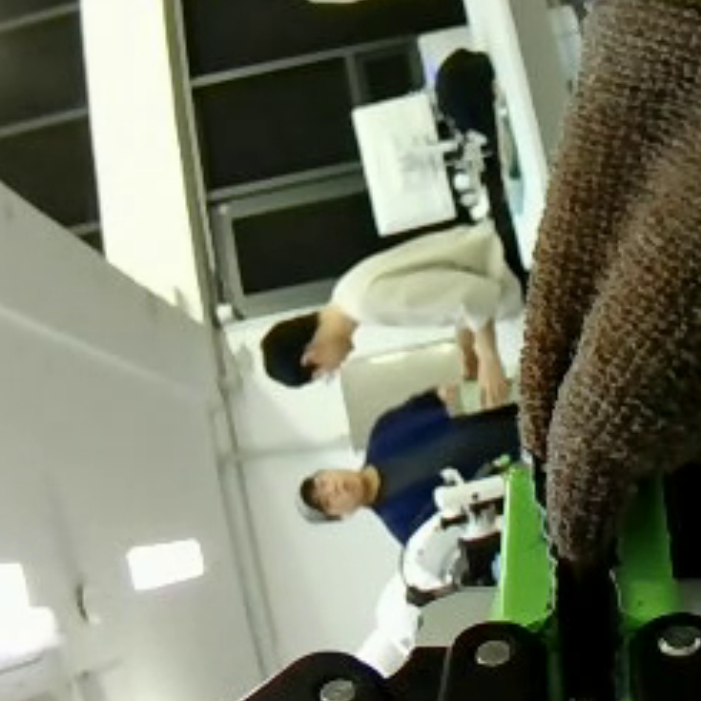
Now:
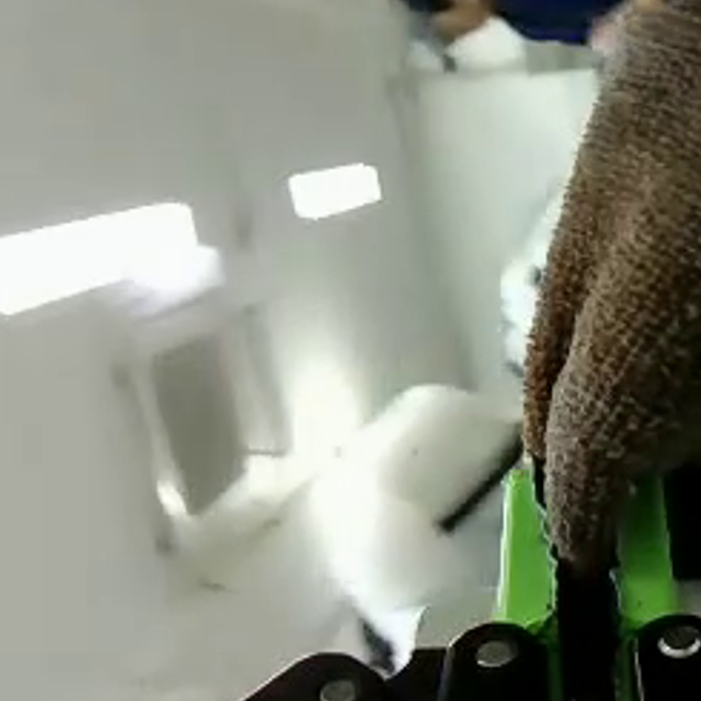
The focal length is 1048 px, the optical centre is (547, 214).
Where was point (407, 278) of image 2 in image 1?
[241, 657]
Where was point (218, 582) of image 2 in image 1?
out of view
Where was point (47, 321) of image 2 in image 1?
out of view
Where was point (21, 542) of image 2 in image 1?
out of view
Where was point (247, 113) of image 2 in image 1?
[83, 481]
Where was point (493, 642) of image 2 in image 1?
on the gripper
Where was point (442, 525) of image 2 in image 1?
out of view
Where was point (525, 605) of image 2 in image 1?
on the gripper
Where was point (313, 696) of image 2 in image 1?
on the gripper
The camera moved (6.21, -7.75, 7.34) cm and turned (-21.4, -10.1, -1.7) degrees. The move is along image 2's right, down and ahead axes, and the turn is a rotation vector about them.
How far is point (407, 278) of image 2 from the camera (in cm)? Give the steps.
In image 1: (241, 657)
Lens distortion: too large to triangulate
Depth: about 528.2 cm
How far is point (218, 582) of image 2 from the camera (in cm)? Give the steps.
In image 1: out of view, so can't triangulate
Depth: about 294.5 cm
